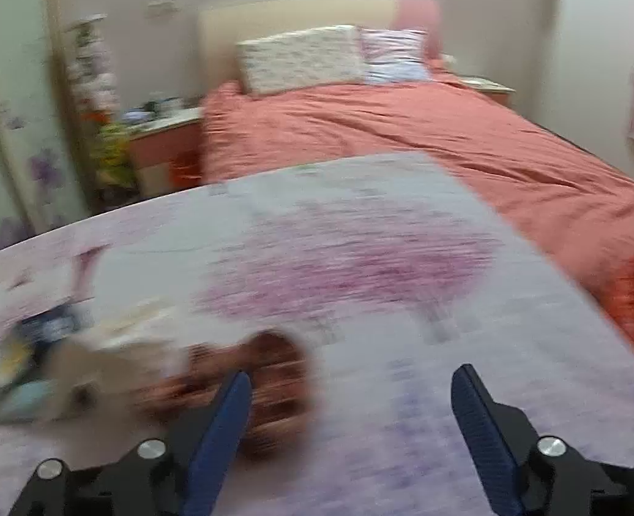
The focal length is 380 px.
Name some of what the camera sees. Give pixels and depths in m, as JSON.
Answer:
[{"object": "trash", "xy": [129, 368], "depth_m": 0.178}]

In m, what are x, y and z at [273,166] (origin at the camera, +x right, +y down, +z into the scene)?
(-0.135, -0.277, 1.118)

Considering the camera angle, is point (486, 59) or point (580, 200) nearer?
point (580, 200)

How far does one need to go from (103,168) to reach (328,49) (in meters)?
1.423

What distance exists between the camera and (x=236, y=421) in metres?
0.096

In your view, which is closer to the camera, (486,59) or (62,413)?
(62,413)

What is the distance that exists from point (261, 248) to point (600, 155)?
289.3 cm

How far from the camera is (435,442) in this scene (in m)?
0.177

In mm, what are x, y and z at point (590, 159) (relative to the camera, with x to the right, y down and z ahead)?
(1040, -407, 1139)

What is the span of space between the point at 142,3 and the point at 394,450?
7.710 ft

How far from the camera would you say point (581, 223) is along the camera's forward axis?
0.764 meters

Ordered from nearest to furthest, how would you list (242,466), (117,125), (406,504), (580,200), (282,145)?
1. (406,504)
2. (242,466)
3. (580,200)
4. (282,145)
5. (117,125)

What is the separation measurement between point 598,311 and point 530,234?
565 millimetres

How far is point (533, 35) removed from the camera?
2.251 metres

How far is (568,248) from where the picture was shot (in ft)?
2.257

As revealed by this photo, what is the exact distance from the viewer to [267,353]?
20.3 centimetres

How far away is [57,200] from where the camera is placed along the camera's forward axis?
158.8cm

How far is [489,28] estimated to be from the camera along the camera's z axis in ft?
7.127
